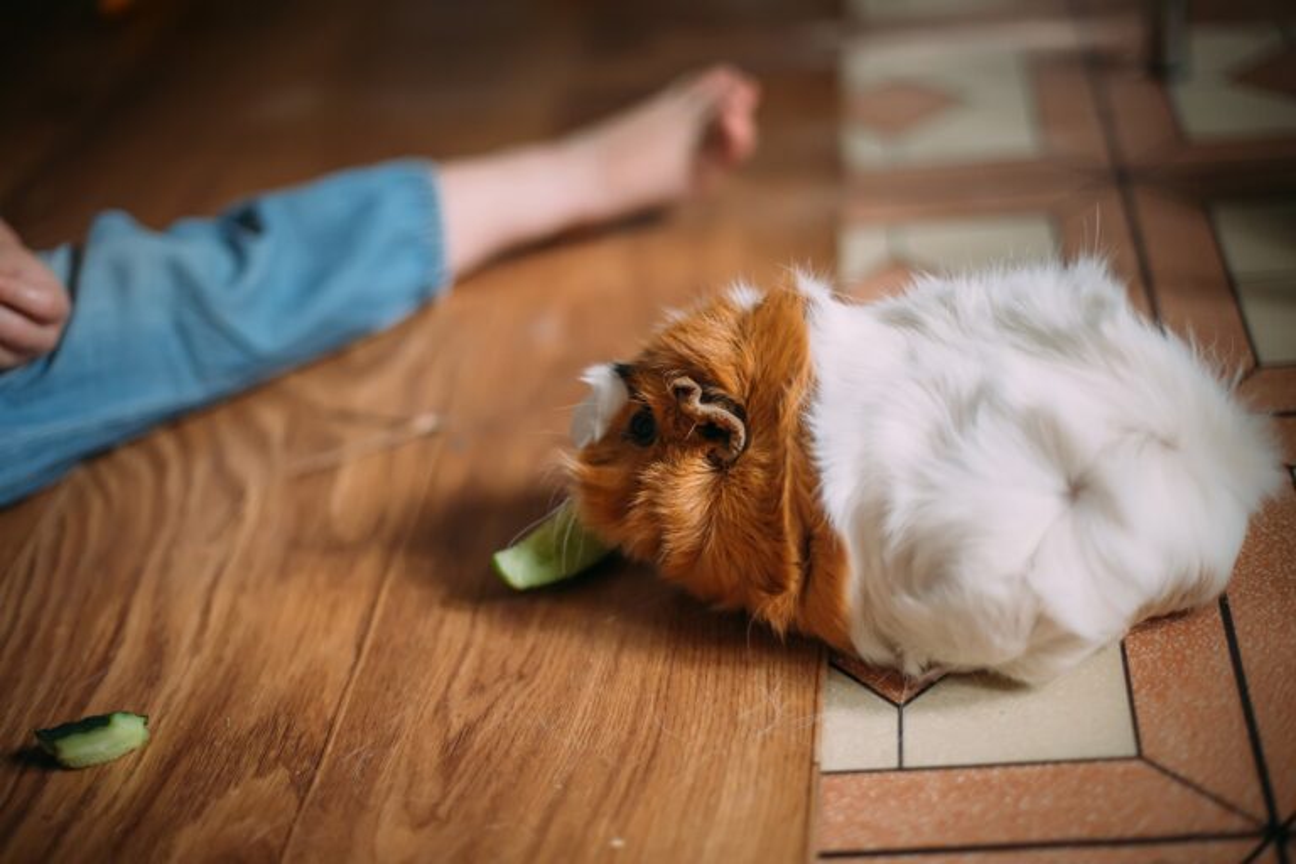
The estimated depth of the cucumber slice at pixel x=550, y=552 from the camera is 28.0 inches.
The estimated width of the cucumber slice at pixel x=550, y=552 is 0.9 inches.
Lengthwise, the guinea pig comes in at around 8.6 inches.
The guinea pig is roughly 4.8 inches across.
